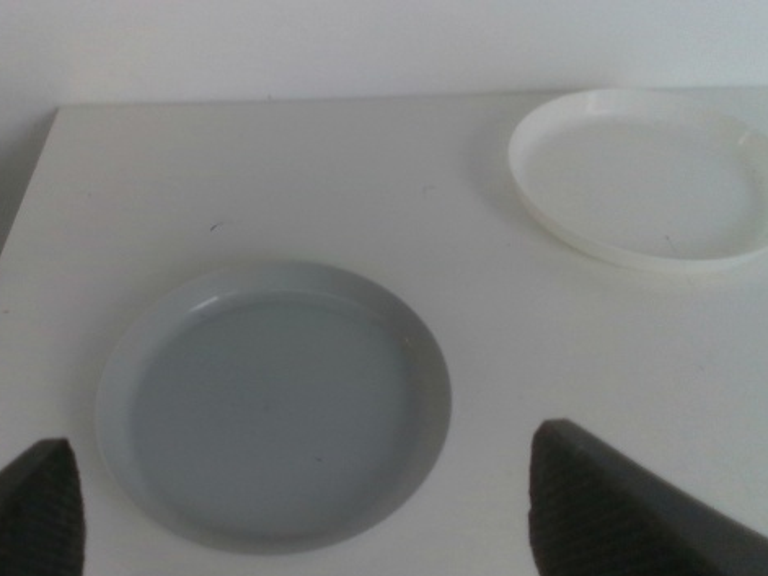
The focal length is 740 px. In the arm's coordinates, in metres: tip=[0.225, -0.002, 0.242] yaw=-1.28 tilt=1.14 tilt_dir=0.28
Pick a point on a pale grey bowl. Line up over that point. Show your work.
Pale grey bowl: at (274, 405)
Spot straight below the gripper: below the picture
Gap right in the picture ≈ -0.010 m
Gap up in the picture ≈ 0.184 m
Picture right, in the arm's axes = (cos(yaw), sin(yaw)) = (cos(-1.28), sin(-1.28)) = (0.287, -0.958)
Picture up, in the arm's axes = (-sin(yaw), cos(yaw)) = (0.958, 0.287)
Move = gap right * picture right + gap up * picture up = -0.010 * (0.287, -0.958) + 0.184 * (0.958, 0.287) = (0.173, 0.062) m
Goal = tip + move = (0.225, -0.002) + (0.173, 0.062) = (0.398, 0.060) m
Length of the move = sqrt(0.173^2 + 0.062^2) = 0.184 m
Already lined up (within 0.02 m)? 0.184 >= 0.02, so no
